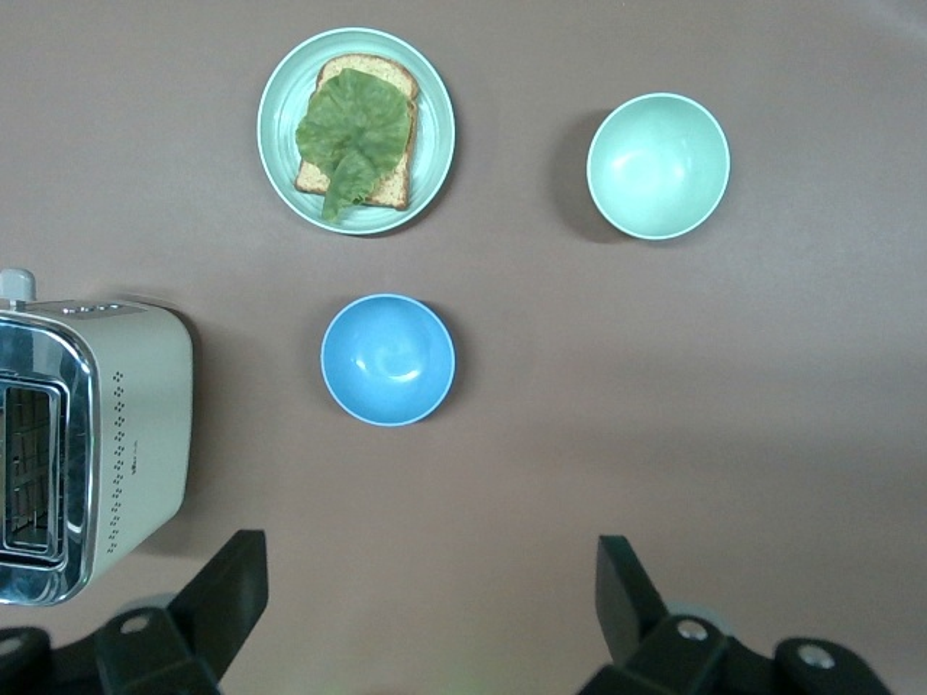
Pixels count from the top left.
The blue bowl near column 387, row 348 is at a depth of 60 cm.
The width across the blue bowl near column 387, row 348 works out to 13 cm.
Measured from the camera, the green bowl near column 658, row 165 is 57 cm away.
